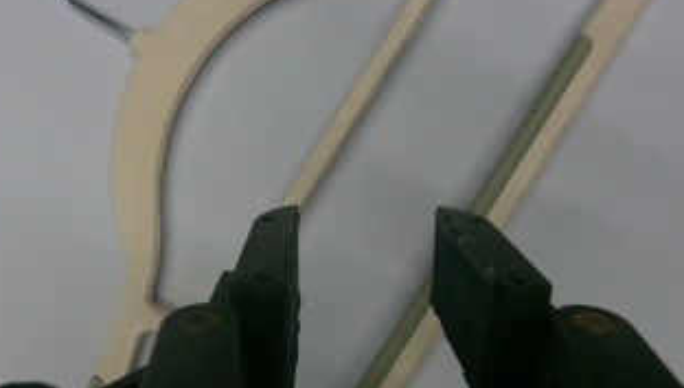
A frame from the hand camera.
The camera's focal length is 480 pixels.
Question: Camera distance of the spot at pixel column 209, row 240?
Answer: approximately 0.155 meters

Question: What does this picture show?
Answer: A beige clothes hanger with a metal hook lies on a pale surface, with two dark gripper fingers in front of it.

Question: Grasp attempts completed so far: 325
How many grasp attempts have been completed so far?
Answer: 325 grasp attempts

Question: how far away is the ribbed bottom bar located at column 520, row 139 from the camera in this shot
Answer: approximately 0.157 meters

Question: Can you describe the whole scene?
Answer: A beige hanger lies diagonally on a plain, light grey surface, with part of its metal hook visible at the upper left. It has a curved shoulder section, a thin middle bar and another bar with a ribbed grey-green strip. Two dark gripper fingers reach in from the bottom of the view.

Question: I'd like the distance from the camera to the spot at pixel column 430, row 329.
Answer: approximately 0.155 meters

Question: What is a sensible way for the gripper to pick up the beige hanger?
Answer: Grip it across one bar

